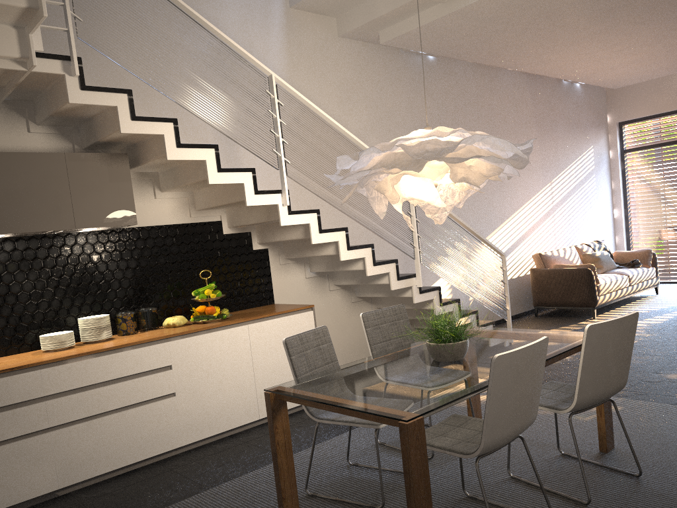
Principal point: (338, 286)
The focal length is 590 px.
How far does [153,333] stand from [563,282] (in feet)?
18.6

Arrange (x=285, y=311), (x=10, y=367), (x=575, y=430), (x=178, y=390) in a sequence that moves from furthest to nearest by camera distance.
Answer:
(x=285, y=311)
(x=178, y=390)
(x=575, y=430)
(x=10, y=367)

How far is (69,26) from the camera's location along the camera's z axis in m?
3.48

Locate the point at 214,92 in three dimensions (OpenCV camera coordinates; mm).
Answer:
(-876, -1370, 4137)

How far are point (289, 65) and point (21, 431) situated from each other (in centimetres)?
403

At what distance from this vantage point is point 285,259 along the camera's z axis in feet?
18.6

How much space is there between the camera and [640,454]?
3.43 metres

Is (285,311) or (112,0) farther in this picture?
(285,311)

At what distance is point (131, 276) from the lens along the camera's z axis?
4678mm

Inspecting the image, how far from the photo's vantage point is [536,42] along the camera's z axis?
6762 millimetres

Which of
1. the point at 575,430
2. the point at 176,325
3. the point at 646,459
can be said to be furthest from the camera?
the point at 176,325

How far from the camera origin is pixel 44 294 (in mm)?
4252

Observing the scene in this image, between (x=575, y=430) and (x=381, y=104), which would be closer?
(x=575, y=430)

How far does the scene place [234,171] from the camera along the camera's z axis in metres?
4.29

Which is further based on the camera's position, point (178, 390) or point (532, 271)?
point (532, 271)

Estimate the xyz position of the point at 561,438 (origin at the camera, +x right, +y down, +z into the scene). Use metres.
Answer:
(1.44, 0.99, 3.79)

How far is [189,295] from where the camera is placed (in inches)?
197

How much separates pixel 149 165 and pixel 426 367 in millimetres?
2657

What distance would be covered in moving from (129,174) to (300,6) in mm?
2675

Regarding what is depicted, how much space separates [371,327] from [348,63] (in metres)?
3.48

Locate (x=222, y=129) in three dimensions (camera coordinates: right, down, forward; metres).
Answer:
(-0.83, -1.11, 4.18)

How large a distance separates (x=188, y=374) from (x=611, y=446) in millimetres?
2897

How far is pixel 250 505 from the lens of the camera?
3325 millimetres
